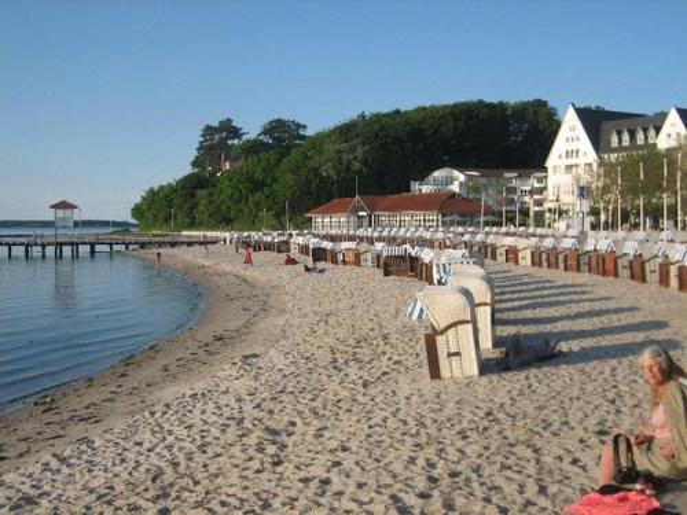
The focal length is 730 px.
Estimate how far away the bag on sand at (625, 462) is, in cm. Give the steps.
Endpoints: (623, 433), (626, 485)
True size ~ 32.5 cm
Apparent size = sqrt((626 - 623)**2 + (485 - 433)**2) = 52 px
Depth = focal length * true size / apparent size = 730 * 32.5 / 52 = 456.2 cm
